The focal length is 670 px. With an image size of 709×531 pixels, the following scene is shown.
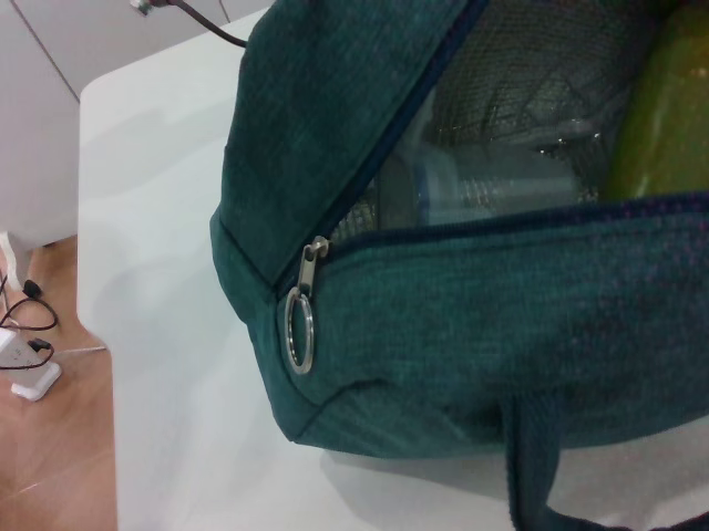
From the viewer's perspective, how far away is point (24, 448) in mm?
1388

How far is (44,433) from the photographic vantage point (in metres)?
1.403

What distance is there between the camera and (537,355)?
175mm

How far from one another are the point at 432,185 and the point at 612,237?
0.067m

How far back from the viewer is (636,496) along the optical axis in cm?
29.7

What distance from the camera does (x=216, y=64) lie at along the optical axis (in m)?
0.687

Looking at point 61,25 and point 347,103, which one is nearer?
point 347,103

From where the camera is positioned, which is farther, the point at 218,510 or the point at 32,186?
the point at 32,186

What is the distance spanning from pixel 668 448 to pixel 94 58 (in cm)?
151.8

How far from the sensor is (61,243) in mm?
1860

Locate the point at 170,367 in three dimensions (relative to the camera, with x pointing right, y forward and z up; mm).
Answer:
(-119, 415, -62)

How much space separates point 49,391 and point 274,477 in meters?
1.314

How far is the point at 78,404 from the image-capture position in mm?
1437

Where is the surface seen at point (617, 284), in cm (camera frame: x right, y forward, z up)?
(6.4, 17.0, -0.4)

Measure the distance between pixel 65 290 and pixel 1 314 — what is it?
0.167 meters

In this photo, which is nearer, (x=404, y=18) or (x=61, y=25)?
(x=404, y=18)

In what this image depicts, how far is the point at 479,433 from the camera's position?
194 mm
